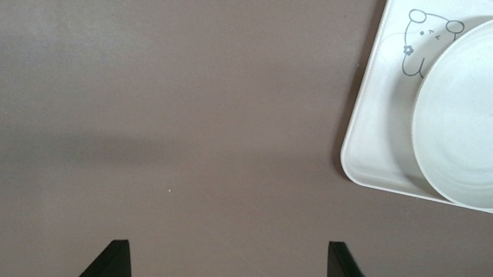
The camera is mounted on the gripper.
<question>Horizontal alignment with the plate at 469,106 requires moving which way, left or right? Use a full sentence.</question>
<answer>In this image, the plate at 469,106 sits on the gripper's right.</answer>
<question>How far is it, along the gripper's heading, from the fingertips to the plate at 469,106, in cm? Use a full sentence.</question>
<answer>Projected onto the approach axis, the distance from the fingertips to the plate at 469,106 comes to 19.6 centimetres.</answer>
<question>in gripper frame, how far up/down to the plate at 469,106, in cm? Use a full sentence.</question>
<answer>The up/down offset of the plate at 469,106 from the tool axis, in the gripper's frame, is 7.5 centimetres up.</answer>
